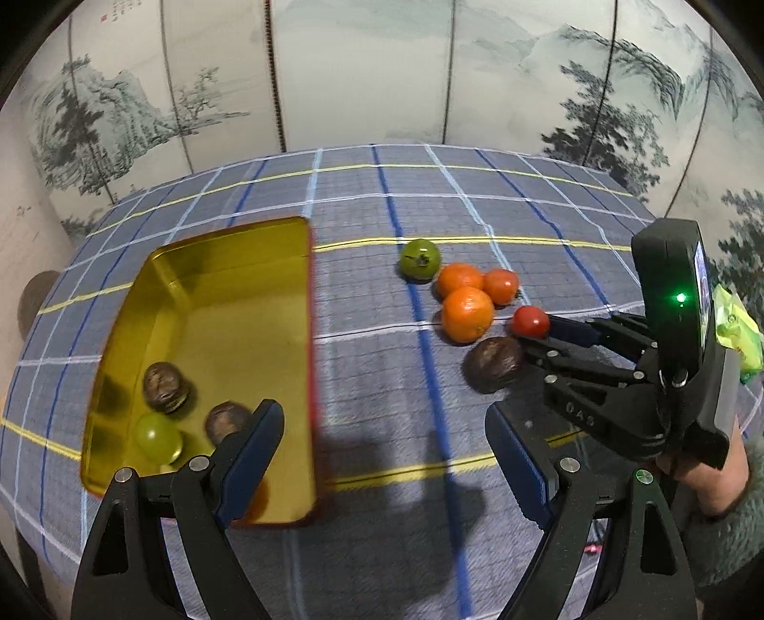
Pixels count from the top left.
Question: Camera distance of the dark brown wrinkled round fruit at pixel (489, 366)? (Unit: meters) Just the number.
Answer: 0.182

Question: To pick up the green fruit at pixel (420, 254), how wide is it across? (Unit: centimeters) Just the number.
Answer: 3.5

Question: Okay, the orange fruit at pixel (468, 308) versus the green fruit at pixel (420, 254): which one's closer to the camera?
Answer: orange fruit

